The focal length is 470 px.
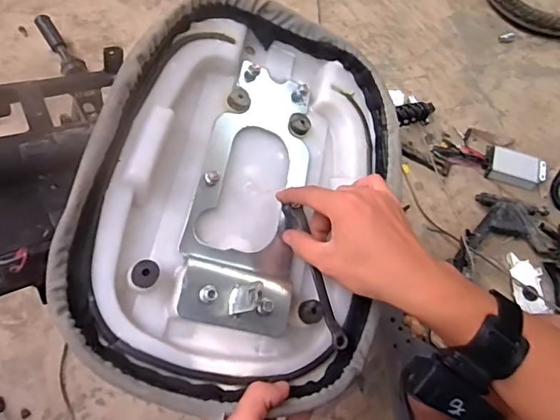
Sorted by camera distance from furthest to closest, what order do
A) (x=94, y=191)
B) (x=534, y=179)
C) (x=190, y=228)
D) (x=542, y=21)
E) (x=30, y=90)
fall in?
(x=542, y=21) → (x=534, y=179) → (x=30, y=90) → (x=190, y=228) → (x=94, y=191)

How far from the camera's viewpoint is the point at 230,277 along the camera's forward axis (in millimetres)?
388

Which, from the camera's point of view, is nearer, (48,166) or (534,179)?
(48,166)

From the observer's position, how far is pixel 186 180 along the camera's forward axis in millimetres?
424

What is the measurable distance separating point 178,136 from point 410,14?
1.009 meters

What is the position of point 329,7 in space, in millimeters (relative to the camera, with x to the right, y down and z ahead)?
(135, -550, 1214)

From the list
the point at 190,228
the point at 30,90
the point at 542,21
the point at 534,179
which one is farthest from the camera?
the point at 542,21

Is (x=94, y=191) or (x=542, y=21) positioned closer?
(x=94, y=191)

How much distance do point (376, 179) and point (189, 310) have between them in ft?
0.638

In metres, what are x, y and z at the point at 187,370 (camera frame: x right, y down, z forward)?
(-0.068, 0.118, 0.379)

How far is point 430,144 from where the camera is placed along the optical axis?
1031 millimetres

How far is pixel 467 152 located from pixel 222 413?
830 millimetres

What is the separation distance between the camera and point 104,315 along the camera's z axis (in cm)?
35.9

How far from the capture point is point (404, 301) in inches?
14.01

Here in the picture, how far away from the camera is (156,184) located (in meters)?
0.415

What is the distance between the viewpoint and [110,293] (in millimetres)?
365

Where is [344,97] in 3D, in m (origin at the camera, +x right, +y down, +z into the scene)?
(0.069, -0.120, 0.487)

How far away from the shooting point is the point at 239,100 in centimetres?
44.8

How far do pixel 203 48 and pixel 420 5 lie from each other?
1.002 m

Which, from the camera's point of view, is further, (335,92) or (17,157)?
(335,92)

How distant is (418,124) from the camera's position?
1.050m

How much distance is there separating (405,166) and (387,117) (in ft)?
1.802

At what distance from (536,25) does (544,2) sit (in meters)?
0.132
